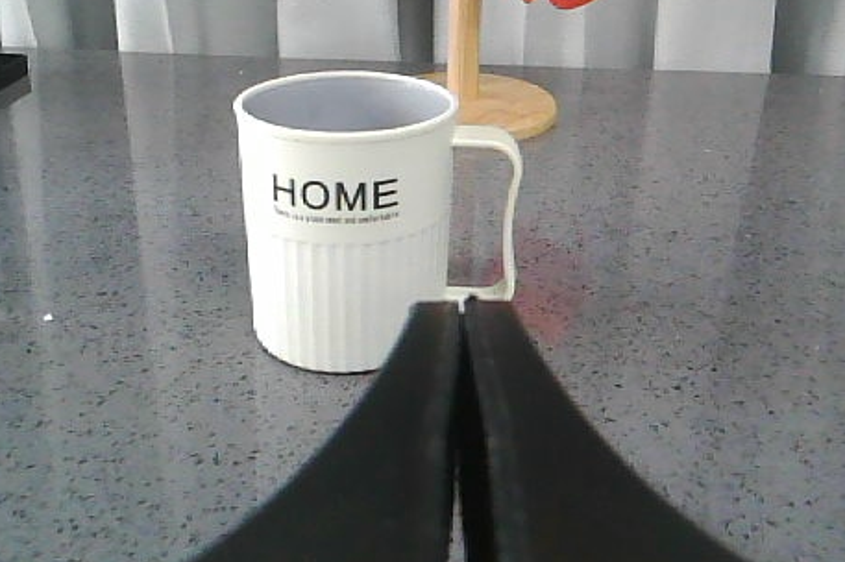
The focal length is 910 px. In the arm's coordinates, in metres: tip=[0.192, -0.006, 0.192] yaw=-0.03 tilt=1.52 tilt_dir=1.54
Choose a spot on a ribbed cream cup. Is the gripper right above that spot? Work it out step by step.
Ribbed cream cup: pixel (357, 219)
Spot straight below the gripper: below the picture
Gap right in the picture ~ -0.038 m
Gap up in the picture ~ 0.181 m
Picture right, in the arm's axes = (cos(yaw), sin(yaw)) = (cos(-0.03), sin(-0.03)) = (1.000, -0.030)
Picture up, in the arm's axes = (-sin(yaw), cos(yaw)) = (0.030, 1.000)
Move = gap right * picture right + gap up * picture up = -0.038 * (1.000, -0.030) + 0.181 * (0.030, 1.000) = (-0.033, 0.182) m
Target = tip + move = (0.192, -0.006) + (-0.033, 0.182) = (0.159, 0.176) m
Distance to move = sqrt((-0.033)**2 + 0.182**2) = 0.185 m
Lined up (within 0.02 m)? 0.185 >= 0.02, so no
